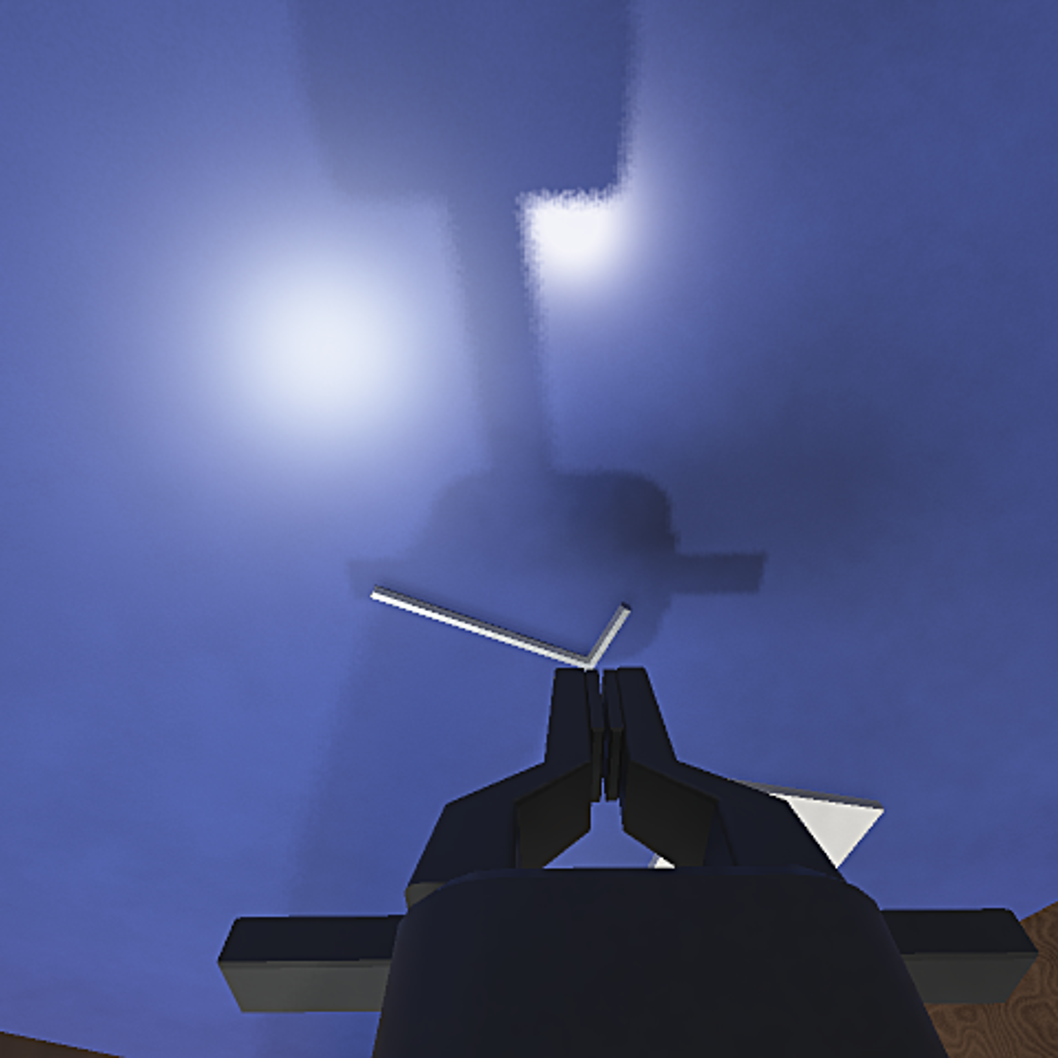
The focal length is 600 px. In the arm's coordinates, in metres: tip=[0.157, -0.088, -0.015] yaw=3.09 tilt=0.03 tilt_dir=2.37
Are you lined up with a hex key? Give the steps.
Hex key: at (508, 633)
Spot straight below the gripper: (582, 575)
Gap right in the image ≈ -0.020 m
Gap up in the image ≈ -0.017 m
Image right, in the arm's axes = (cos(yaw), sin(yaw)) = (cos(3.09), sin(3.09)) = (-0.999, 0.052)
Image up, in the arm's axes = (-sin(yaw), cos(yaw)) = (-0.052, -0.999)
Move = gap right * image right + gap up * image up = -0.020 * (-0.999, 0.052) + (-0.017) * (-0.052, -0.999) = (0.021, 0.016) m
Target = tip + move = (0.157, -0.088) + (0.021, 0.016) = (0.178, -0.072) m
Distance to move = sqrt(0.021^2 + 0.016^2) = 0.026 m
Lined up (within 0.02 m)? 0.026 >= 0.02, so no
